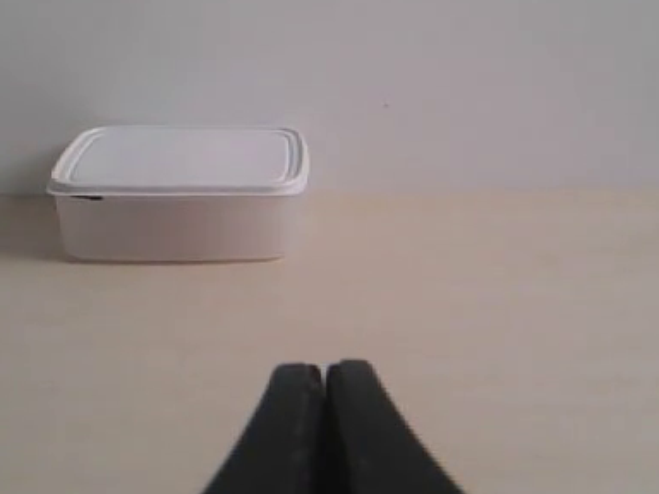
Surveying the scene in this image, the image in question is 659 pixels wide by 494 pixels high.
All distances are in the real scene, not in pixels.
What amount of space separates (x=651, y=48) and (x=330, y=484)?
66.7cm

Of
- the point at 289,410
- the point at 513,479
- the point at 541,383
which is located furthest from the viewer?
the point at 541,383

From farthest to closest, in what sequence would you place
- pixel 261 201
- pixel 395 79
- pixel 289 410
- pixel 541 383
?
pixel 395 79
pixel 261 201
pixel 541 383
pixel 289 410

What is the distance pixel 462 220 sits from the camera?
27.28 inches

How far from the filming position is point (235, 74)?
68.5 centimetres

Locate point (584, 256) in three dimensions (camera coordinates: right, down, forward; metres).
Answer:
(0.190, 0.007, 0.640)

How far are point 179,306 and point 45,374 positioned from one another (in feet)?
0.331

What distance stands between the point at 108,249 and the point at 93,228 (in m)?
0.020

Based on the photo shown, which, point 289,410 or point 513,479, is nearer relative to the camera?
point 289,410

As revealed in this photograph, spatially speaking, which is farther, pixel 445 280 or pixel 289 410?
pixel 445 280

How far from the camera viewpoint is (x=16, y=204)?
708 mm

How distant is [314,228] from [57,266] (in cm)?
19.8

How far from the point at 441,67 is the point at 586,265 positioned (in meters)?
0.196

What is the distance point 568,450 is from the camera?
44.7cm

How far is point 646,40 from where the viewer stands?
0.684 metres

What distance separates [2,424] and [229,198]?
212mm

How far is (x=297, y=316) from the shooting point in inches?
21.98

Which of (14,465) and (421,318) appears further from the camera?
(421,318)

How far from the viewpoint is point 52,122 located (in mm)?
699

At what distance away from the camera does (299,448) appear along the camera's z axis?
9.3 centimetres

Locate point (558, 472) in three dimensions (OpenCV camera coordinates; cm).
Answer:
(11.3, 11.1, 43.3)

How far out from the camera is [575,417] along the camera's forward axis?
0.471m

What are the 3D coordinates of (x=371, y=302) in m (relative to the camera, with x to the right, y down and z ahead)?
(0.028, 0.037, 0.575)
